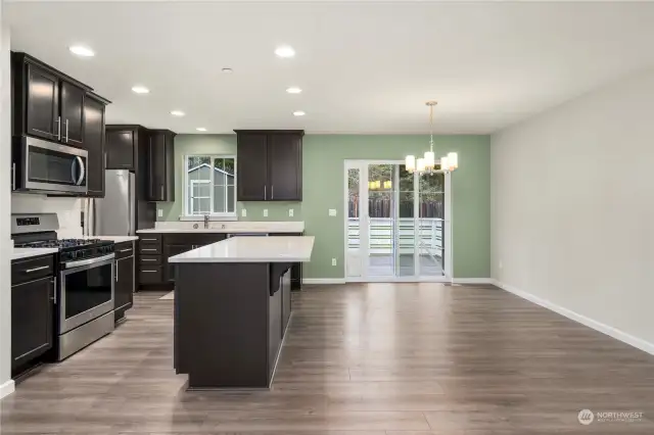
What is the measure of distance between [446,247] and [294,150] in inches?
116

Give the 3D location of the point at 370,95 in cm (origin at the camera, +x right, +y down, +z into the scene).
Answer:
(47, -131, 455)

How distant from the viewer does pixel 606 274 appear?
13.5 feet

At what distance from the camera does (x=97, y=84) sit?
13.8 ft

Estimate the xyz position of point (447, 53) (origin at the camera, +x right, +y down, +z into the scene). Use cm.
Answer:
(95, -130, 334)

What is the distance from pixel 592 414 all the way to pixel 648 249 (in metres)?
1.91

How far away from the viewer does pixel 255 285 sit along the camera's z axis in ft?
8.90

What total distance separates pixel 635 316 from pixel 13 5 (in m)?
5.21

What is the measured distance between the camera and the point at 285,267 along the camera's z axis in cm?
296

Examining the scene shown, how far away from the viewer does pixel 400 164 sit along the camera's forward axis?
6.93 metres

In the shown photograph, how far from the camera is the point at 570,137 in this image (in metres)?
4.73

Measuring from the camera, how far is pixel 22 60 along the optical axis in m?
3.23

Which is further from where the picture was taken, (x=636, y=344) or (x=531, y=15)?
(x=636, y=344)

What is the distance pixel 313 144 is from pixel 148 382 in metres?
4.73

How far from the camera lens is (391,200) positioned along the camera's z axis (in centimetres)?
698

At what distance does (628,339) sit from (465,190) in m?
3.55

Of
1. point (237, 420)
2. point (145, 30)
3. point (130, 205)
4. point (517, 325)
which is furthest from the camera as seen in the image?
point (130, 205)

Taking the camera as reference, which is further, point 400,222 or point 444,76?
point 400,222

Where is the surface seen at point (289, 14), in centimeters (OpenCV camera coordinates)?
(-24, -130, 271)

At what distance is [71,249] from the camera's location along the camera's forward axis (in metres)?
3.41

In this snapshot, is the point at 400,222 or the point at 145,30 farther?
the point at 400,222

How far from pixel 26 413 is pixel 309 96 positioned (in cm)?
362

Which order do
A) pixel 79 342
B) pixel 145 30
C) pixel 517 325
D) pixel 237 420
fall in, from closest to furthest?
1. pixel 237 420
2. pixel 145 30
3. pixel 79 342
4. pixel 517 325
